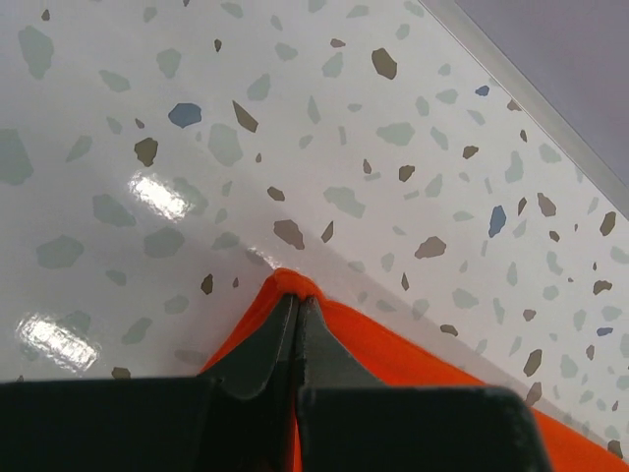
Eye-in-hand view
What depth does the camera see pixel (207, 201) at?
Approx. 19.6 cm
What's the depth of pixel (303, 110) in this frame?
Approx. 21.0 cm
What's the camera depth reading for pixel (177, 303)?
Approx. 19.3 cm
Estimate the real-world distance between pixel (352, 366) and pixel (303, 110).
Approx. 16.3 cm
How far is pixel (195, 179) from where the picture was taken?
Approx. 19.4 cm
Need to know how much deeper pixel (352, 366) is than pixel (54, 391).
Approx. 4.8 cm
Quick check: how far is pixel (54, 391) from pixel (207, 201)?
Approx. 17.0 cm
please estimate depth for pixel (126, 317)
Approx. 18.6 cm
